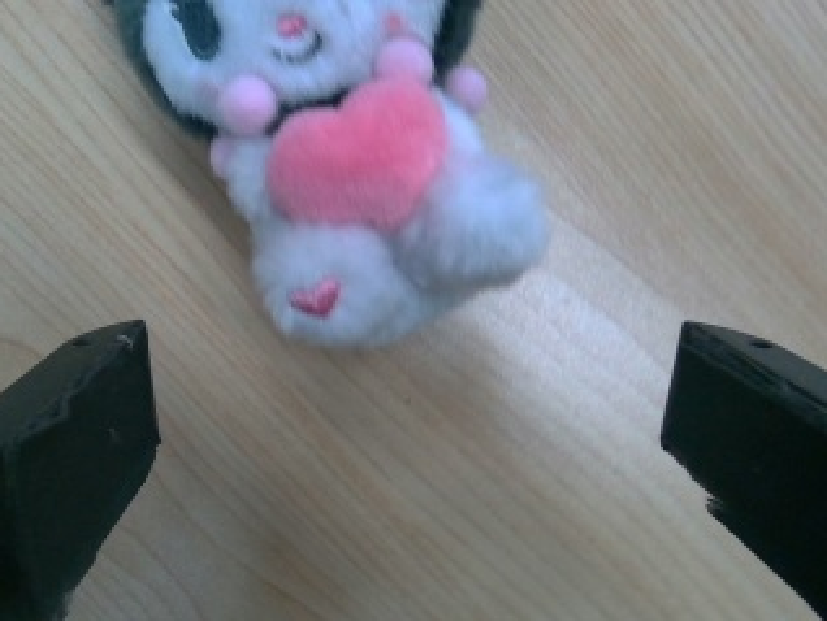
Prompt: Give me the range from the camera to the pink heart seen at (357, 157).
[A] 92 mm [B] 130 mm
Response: [A]

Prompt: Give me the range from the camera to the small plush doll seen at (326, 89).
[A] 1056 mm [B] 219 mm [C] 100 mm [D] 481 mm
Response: [C]

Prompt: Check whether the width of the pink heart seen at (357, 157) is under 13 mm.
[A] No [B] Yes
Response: [A]

